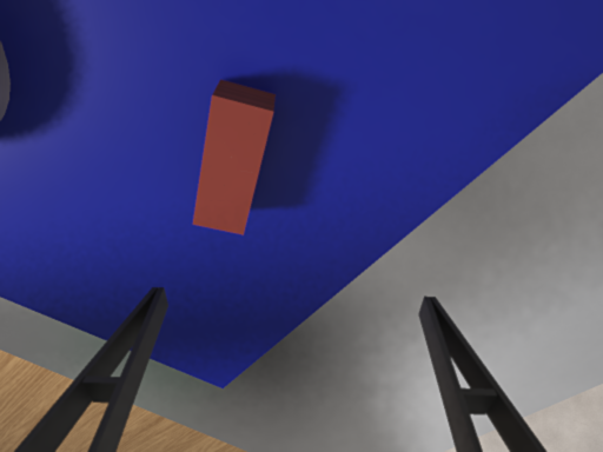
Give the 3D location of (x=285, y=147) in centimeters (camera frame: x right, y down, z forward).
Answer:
(-0.8, -3.8, 19.3)

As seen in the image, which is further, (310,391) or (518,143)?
(310,391)

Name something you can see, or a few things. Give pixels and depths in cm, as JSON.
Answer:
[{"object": "block", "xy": [232, 155], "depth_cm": 17.1}]

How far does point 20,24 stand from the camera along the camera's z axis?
160 mm

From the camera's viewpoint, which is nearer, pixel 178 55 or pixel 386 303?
pixel 178 55

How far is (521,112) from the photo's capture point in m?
0.18

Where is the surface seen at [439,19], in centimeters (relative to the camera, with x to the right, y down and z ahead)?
(5.6, -8.4, 16.2)

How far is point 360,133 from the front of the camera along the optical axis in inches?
7.47

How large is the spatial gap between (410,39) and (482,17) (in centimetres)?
2.9

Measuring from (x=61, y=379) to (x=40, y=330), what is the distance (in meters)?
1.82

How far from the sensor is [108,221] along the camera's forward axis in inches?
8.53

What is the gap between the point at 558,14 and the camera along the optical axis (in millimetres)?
162

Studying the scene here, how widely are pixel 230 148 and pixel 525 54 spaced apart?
0.13 metres

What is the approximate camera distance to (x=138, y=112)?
0.596ft

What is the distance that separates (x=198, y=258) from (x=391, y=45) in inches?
5.99

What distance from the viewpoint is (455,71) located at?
17.4 centimetres

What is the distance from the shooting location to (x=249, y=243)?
0.23 metres

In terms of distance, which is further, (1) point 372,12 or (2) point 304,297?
(2) point 304,297
